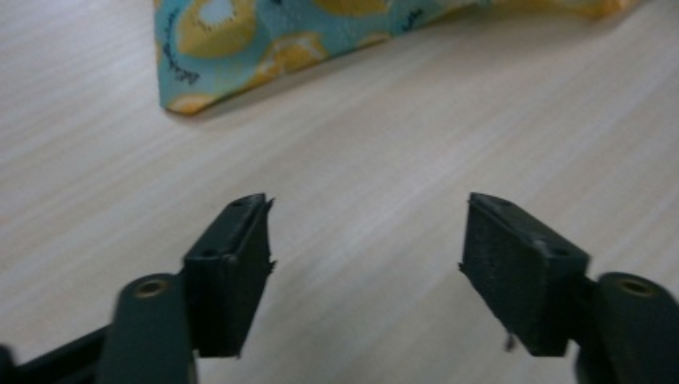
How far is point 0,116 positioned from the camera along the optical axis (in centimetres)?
16.0

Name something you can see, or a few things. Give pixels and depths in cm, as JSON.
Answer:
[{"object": "bag", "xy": [188, 101], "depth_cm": 16.5}]

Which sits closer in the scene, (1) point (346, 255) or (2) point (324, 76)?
(1) point (346, 255)

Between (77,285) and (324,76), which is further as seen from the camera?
(324,76)

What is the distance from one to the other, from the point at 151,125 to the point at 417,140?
124 mm

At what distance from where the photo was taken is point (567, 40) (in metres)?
0.197

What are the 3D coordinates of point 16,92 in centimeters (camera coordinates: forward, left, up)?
(16.7, 15.6, 4.9)

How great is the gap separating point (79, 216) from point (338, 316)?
0.111 m

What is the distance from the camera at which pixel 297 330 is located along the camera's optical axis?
4.70 inches

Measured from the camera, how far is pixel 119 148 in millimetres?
154

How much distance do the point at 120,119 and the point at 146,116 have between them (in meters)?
0.011

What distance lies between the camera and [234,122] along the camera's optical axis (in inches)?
6.49

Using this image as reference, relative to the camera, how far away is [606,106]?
0.575 feet

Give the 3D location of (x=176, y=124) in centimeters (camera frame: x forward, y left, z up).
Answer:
(16.2, 7.6, 3.2)

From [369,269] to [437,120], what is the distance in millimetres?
83

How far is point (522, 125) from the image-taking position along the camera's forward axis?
0.555ft

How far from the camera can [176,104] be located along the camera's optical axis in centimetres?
16.5
